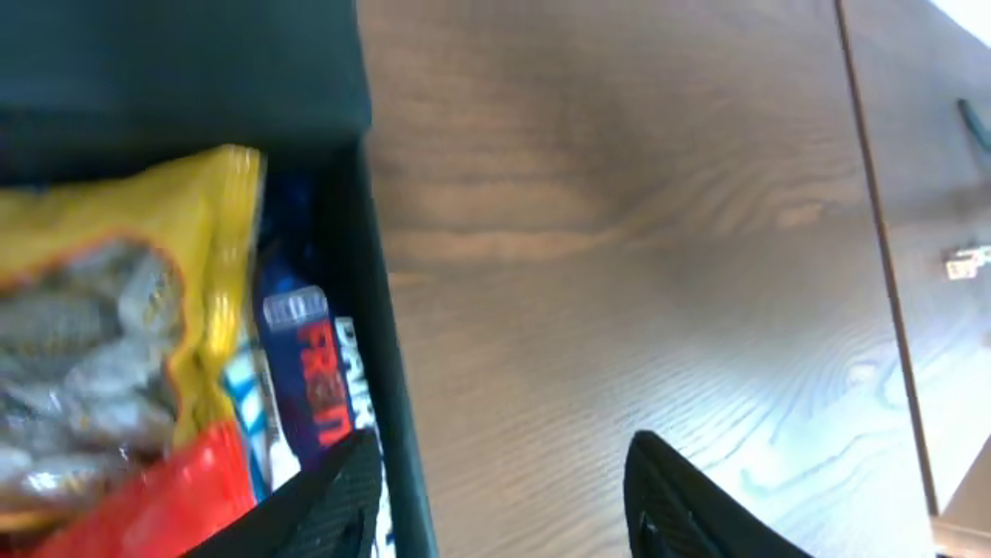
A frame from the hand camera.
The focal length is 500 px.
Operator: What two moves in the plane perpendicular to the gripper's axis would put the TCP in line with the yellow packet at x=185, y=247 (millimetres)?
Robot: left 78 mm, up 25 mm
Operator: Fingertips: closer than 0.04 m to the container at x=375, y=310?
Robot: no
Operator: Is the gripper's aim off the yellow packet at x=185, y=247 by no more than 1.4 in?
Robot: no
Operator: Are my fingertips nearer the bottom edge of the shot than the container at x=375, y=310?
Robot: yes
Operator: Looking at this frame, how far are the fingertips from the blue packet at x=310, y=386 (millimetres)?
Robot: 65 mm
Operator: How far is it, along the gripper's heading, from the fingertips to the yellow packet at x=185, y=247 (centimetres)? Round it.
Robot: 4 cm
